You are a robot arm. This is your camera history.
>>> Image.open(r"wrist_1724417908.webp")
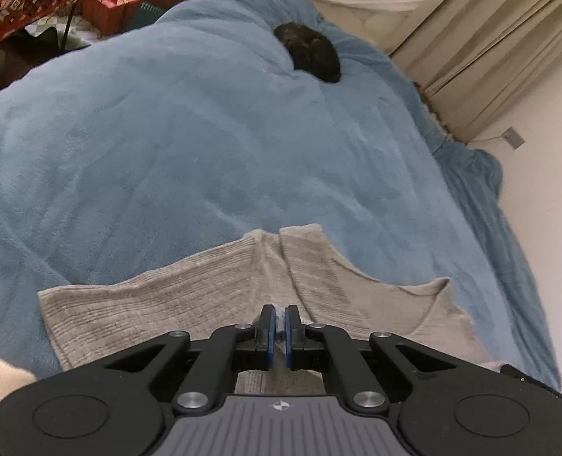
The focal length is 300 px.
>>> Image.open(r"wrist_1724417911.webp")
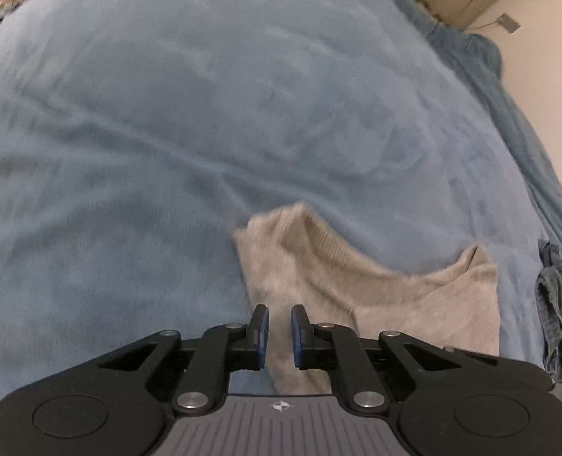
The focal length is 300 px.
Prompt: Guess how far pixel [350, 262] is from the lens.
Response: ~21.8 centimetres.

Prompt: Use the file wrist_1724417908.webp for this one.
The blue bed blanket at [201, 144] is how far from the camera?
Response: ~30.0 centimetres.

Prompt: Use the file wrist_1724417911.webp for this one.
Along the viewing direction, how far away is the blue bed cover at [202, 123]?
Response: ~22.7 centimetres.

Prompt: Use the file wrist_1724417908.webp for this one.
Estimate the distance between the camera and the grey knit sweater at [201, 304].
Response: ~20.9 centimetres.

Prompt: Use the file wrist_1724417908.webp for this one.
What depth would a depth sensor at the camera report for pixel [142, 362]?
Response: ~7.8 centimetres.

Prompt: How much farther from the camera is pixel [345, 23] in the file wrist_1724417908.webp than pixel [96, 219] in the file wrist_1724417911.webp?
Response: 112.7 centimetres.

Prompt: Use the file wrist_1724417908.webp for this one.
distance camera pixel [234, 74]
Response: ~43.5 centimetres.

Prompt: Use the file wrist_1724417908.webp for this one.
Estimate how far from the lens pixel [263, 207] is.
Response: ~31.5 centimetres.

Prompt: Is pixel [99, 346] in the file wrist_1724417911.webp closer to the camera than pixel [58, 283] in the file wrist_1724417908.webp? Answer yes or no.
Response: Yes.

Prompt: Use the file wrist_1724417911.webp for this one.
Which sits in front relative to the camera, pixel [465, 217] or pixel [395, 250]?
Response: Pixel [395, 250].

